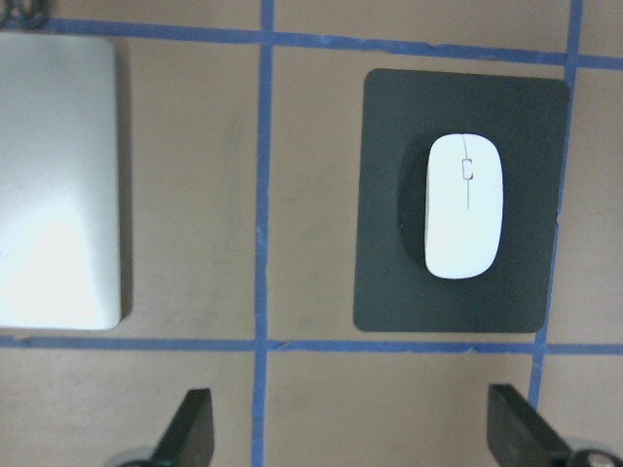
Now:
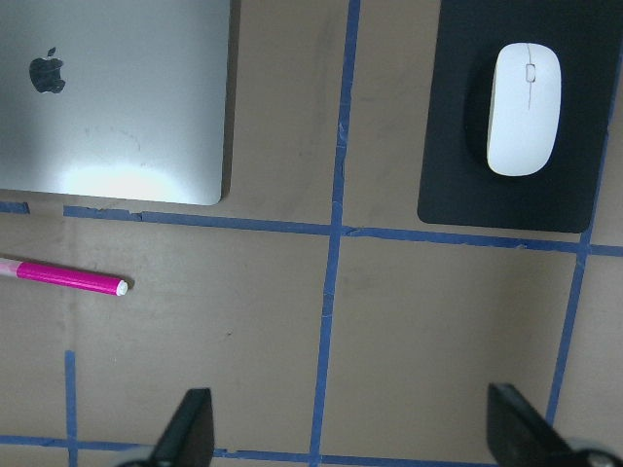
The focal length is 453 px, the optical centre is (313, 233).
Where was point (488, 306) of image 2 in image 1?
[438, 418]
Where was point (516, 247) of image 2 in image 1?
[466, 352]
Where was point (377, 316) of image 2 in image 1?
[314, 438]
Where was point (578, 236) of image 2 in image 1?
[533, 336]
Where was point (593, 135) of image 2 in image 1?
[542, 227]
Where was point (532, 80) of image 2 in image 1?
[470, 177]
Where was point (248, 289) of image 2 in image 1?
[162, 417]
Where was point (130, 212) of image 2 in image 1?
[16, 338]
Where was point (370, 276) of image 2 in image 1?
[303, 394]
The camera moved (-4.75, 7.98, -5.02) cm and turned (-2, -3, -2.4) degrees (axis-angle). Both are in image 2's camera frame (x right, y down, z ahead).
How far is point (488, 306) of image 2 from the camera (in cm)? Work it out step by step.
Same point in image 1: (438, 418)
Lens distortion: small
Without the rotation = (438, 418) rotated by (2, 3, 2.4) degrees = (454, 408)
Parallax in y = 408 - 306 = 102 px
Pixels from centre = 408 - 233 = 175 px
Depth = (focal length · move down - pixels from centre · move ahead) / parallax = (453 · 7.98 - 175 · (-5.02)) / 102 = (3614.94 - (-878.5)) / 102 = 4493.44 / 102 = 44.1 cm
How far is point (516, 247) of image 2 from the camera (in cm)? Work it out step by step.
Same point in image 1: (466, 352)
Lens distortion: small
Without the rotation = (466, 352) rotated by (2, 3, 2.4) degrees = (487, 344)
Parallax in y = 344 - 247 = 97 px
Pixels from centre = 344 - 233 = 111 px
Depth = (focal length · move down - pixels from centre · move ahead) / parallax = (453 · 7.98 - 111 · (-5.02)) / 97 = (3614.94 - (-557.22)) / 97 = 4172.16 / 97 = 43.0 cm
